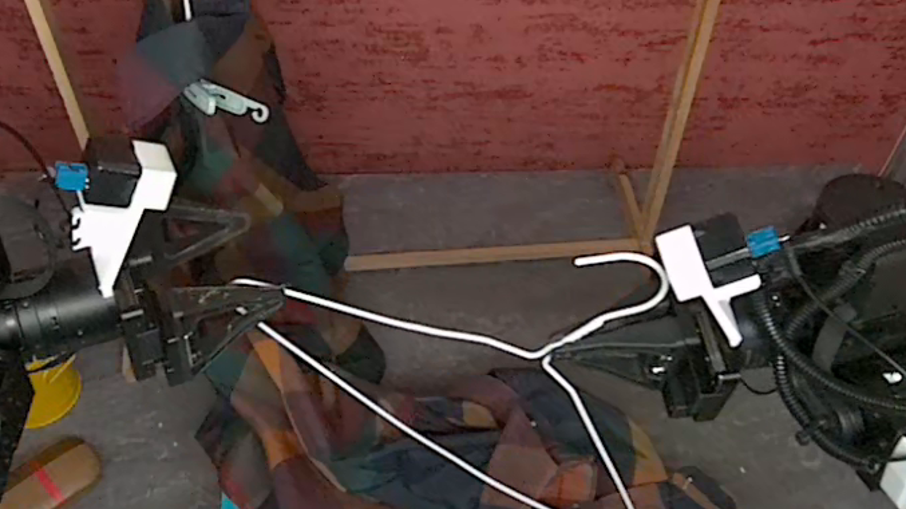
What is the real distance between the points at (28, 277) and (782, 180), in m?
0.981
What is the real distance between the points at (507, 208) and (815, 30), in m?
0.404
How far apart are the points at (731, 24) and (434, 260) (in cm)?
42.4
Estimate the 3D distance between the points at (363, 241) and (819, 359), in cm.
67.0
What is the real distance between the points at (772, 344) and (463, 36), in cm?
59.9
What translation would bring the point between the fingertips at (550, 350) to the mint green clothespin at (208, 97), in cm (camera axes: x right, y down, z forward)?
-23.4, -17.6, 8.3
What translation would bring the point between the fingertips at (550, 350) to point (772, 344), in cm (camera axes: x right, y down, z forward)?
13.5, -0.5, -1.7
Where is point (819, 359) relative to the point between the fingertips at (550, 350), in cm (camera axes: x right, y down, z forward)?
15.5, 0.2, -3.9
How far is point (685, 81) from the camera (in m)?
0.954
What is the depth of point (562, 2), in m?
1.052
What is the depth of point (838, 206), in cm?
56.3
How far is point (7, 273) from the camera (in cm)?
57.2
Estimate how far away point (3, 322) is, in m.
0.573
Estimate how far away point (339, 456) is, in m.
0.780
